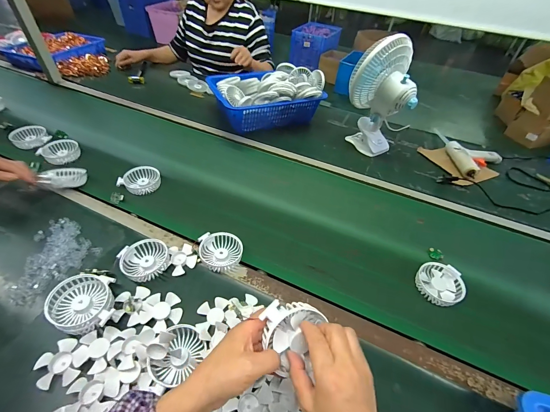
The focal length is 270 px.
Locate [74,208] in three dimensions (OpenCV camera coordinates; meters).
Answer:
(-0.491, 0.007, 0.663)

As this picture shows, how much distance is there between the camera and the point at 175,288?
53.6 cm

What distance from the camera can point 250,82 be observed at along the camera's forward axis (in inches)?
40.32

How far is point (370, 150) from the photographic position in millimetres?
925

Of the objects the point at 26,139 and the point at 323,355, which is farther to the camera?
the point at 26,139

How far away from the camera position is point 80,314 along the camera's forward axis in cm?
46.7

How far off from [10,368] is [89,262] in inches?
7.86

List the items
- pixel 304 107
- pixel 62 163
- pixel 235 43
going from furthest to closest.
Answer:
pixel 235 43 > pixel 304 107 > pixel 62 163

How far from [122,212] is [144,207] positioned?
54 mm

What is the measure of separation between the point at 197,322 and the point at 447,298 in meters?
0.499

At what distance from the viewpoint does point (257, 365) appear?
11.34 inches

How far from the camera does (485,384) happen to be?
1.508ft

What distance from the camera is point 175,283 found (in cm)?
54.5

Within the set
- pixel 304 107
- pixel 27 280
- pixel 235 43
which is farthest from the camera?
pixel 235 43

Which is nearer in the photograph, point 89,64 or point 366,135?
point 366,135

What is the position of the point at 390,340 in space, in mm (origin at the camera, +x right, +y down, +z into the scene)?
(212, 246, 497)

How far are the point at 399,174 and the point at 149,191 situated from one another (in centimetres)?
75.8

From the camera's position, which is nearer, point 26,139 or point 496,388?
point 496,388

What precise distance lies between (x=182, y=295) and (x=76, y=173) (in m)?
0.471

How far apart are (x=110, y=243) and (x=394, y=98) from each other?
0.841 m

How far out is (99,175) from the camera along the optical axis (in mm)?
830

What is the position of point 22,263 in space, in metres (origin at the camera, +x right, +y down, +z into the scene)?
(-0.522, 0.119, 0.560)

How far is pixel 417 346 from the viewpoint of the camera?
49.0cm
